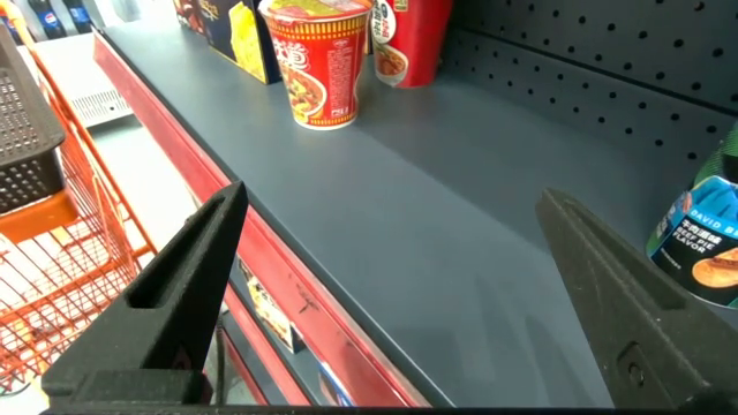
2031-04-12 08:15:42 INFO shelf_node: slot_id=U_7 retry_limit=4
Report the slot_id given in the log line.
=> U_7
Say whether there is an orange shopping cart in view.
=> Yes, there is.
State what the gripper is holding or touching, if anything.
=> The gripper isn't holding anything; its jaws are open and empty.
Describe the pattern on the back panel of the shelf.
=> Rows of small round holes
Could you estimate how far the bottle located at (709,231) is from the camera? (Unit: mm)
=> 191 millimetres
If you measured straight from the bottle located at (709,231) to the surface at (504,87) with a ruler, what would you get? (Unit: mm)
=> 228 millimetres
